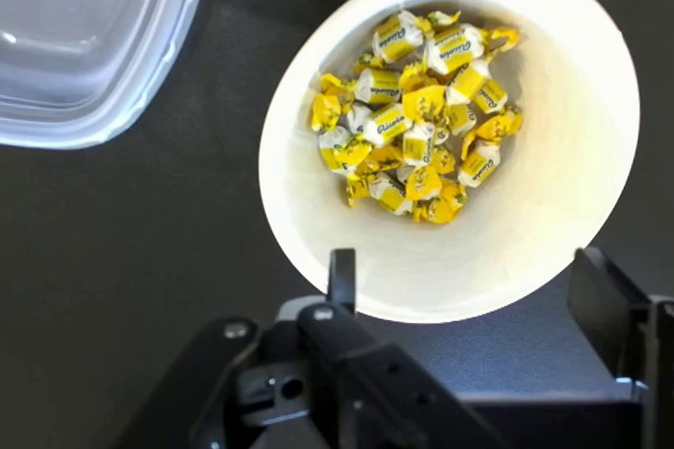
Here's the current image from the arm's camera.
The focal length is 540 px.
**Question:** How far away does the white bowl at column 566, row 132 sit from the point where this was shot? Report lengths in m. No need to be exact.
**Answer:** 0.26

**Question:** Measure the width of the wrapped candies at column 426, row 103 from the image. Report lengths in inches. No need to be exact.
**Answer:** 4

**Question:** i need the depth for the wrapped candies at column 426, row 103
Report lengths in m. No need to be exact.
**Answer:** 0.25

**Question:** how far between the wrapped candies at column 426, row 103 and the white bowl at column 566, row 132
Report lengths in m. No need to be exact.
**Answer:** 0.07

